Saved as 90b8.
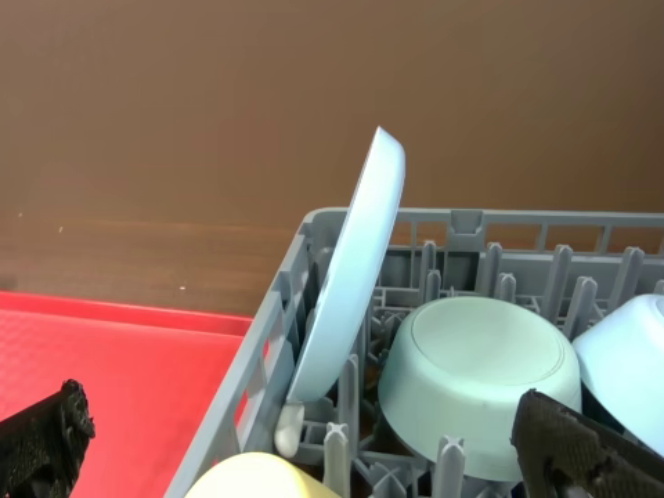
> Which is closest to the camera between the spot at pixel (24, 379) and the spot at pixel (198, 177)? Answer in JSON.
{"answer": "spot at pixel (24, 379)"}
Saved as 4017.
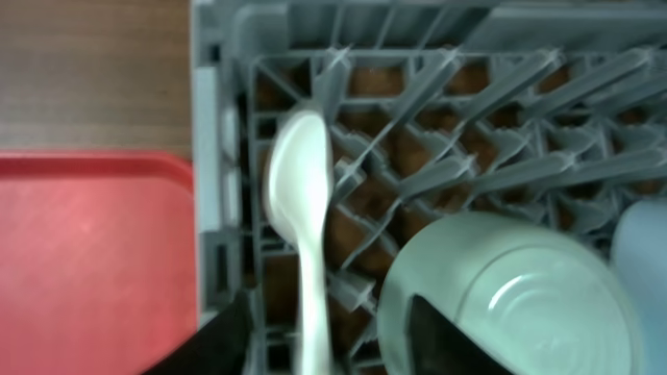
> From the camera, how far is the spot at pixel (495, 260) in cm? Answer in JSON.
{"answer_cm": 14.4}
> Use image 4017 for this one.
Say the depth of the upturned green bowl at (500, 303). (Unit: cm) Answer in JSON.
{"answer_cm": 13.9}
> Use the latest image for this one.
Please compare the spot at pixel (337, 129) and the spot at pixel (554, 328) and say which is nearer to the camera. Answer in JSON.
{"answer": "spot at pixel (554, 328)"}
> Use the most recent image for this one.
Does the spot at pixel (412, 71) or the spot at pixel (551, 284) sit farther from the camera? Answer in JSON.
{"answer": "spot at pixel (412, 71)"}
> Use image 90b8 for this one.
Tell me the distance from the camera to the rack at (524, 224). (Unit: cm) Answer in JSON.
{"answer_cm": 42.4}
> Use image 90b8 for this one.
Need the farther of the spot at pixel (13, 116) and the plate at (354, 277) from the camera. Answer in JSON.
{"answer": "spot at pixel (13, 116)"}
